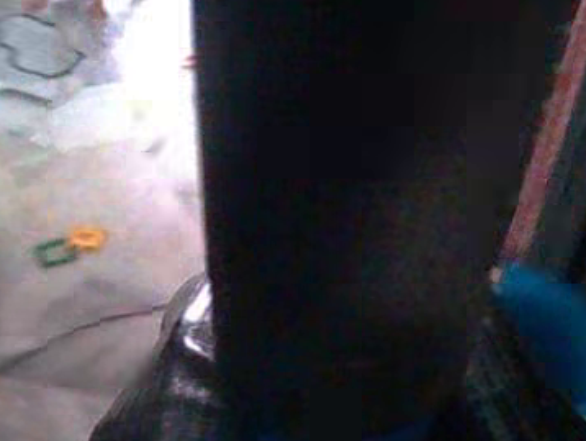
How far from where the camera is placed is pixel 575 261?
101.1 centimetres

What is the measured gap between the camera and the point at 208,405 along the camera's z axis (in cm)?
6.2

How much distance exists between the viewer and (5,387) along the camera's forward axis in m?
1.018

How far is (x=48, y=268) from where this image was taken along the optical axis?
48.62 inches

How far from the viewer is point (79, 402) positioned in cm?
100.3

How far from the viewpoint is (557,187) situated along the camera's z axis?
921 millimetres

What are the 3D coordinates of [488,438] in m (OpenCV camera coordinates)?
(0.019, 0.021, 0.064)

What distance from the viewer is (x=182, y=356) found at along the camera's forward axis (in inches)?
2.61

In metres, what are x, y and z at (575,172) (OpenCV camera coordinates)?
(0.376, -0.062, 0.912)

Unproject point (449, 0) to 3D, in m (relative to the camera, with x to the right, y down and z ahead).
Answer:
(0.013, -0.019, 0.059)

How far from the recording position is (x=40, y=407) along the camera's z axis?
0.993 metres

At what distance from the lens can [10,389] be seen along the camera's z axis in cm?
101.6
